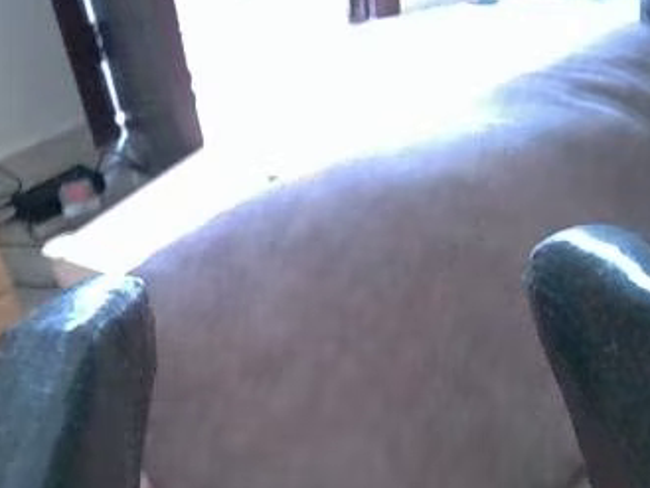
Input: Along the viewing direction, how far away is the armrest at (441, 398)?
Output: 42.9 centimeters.
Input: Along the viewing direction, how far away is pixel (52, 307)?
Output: 7.8 centimeters.
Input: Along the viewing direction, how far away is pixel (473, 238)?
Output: 49.7 centimeters.
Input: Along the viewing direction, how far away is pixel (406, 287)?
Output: 46.1 centimeters.
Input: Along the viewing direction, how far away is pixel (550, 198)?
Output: 53.7 centimeters.
